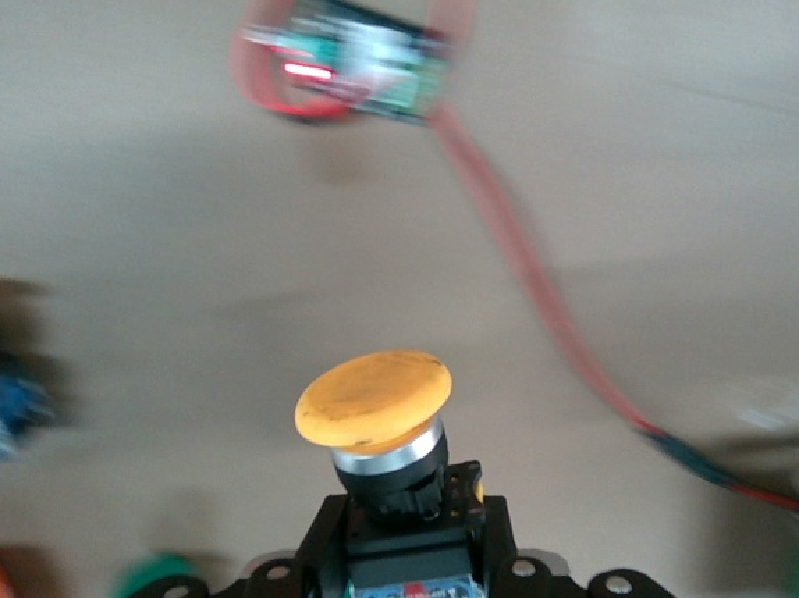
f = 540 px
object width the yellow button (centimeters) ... 3.7
